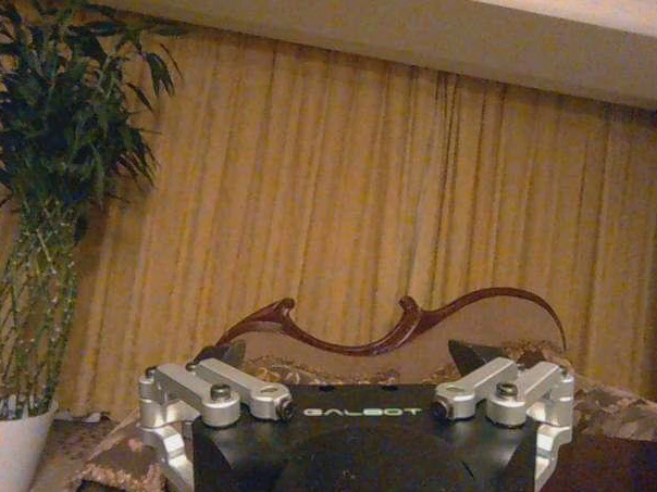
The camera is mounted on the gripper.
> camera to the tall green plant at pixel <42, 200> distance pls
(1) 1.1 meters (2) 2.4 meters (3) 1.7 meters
3
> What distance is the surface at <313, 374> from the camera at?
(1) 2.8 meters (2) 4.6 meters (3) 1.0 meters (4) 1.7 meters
4
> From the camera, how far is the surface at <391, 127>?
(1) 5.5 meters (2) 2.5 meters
2
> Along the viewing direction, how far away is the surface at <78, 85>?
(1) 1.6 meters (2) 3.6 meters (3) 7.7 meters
1
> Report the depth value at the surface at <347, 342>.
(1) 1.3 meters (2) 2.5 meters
2
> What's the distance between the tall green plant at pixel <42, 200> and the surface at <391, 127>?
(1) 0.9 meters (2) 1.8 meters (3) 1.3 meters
2
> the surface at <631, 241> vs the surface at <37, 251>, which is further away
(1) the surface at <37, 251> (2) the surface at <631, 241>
2
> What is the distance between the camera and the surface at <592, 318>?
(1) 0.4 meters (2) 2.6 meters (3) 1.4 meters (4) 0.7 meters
2
